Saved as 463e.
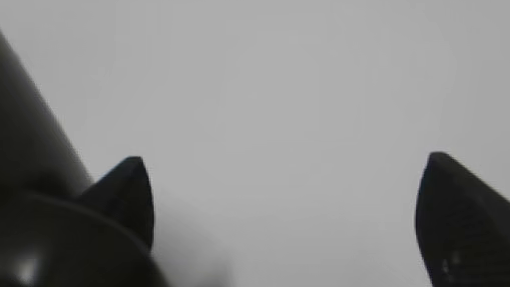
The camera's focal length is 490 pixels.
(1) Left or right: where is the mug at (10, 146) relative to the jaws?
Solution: left
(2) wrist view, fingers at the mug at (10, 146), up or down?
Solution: up
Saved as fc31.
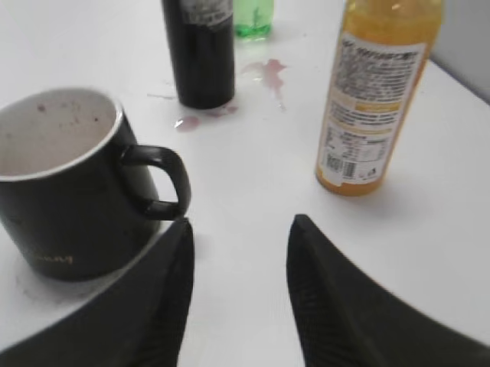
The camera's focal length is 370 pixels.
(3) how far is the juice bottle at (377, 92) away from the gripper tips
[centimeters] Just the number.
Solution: 13.4
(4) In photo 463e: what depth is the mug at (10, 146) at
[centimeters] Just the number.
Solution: 8.2
